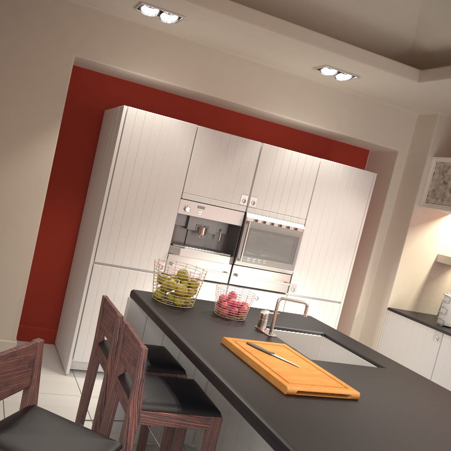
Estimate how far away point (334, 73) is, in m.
4.486
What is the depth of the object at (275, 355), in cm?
247.0
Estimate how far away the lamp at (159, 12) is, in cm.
398.5
